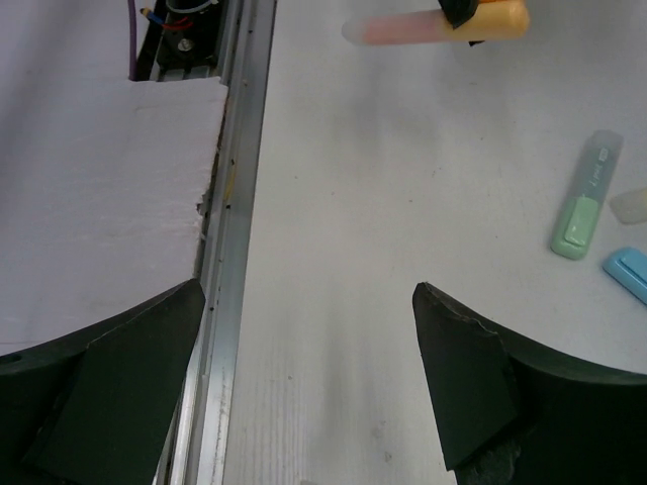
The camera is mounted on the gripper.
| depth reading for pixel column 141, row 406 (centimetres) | 10.1 |
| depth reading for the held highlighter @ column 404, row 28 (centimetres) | 24.3 |
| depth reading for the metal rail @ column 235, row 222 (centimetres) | 35.0 |
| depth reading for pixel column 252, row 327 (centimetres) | 29.7 |
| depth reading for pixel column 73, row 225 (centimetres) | 36.0 |
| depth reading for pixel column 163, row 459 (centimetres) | 25.9 |
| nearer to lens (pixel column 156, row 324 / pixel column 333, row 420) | pixel column 156, row 324 |
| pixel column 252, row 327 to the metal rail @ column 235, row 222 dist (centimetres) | 10.1 |
